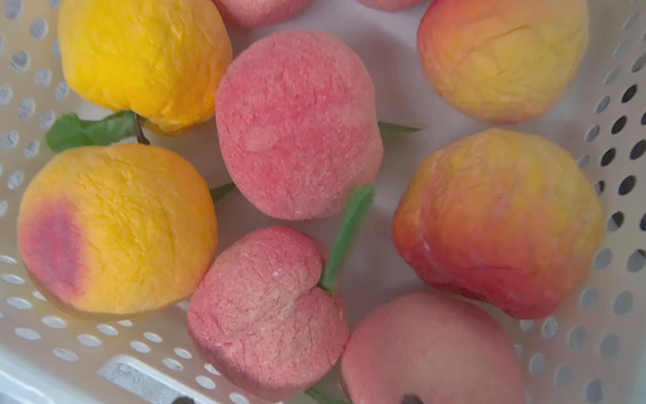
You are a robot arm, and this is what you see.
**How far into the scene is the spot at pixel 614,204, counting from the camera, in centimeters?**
It's 17.7 cm away.

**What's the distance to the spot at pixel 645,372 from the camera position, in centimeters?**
Maybe 14.1 cm.

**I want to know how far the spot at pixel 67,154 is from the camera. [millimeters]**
Around 157 mm.

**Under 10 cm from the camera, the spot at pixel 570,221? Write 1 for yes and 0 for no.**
0

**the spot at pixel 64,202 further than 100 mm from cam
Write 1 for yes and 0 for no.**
1

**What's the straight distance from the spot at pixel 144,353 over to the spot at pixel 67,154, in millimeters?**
approx 78 mm

